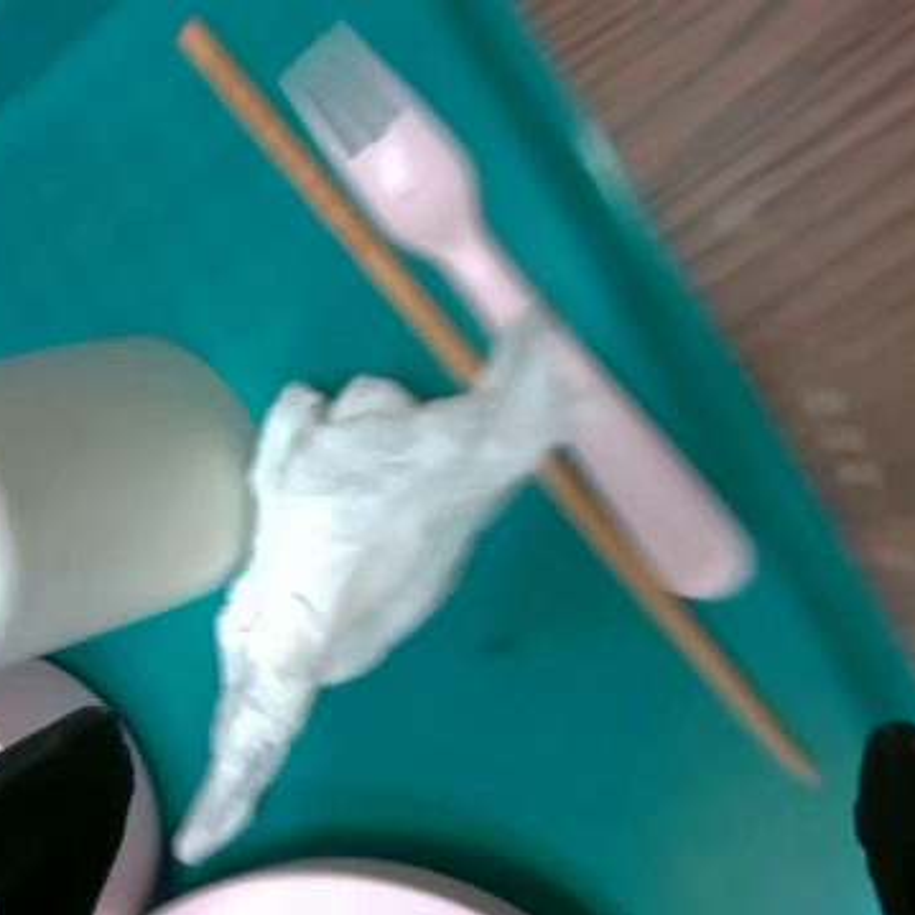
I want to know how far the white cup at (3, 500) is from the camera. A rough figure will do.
6 inches.

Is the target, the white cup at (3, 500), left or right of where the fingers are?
Left.

